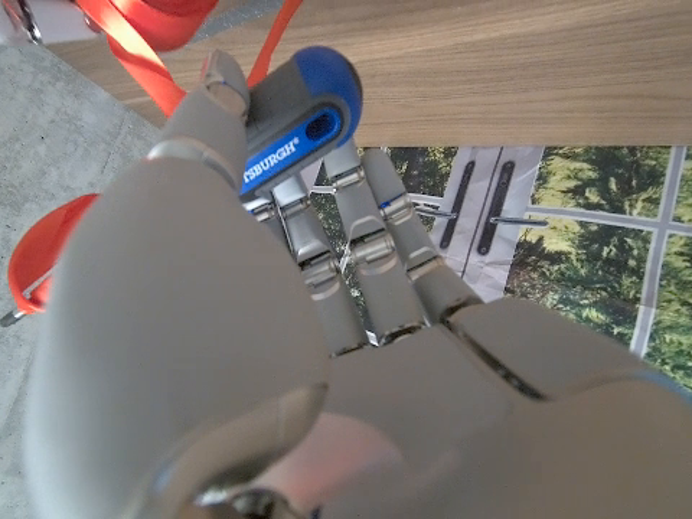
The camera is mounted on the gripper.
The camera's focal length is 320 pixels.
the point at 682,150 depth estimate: 0.386 m
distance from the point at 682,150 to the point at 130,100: 0.907 m
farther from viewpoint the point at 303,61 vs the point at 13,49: the point at 13,49
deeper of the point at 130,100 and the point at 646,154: the point at 130,100
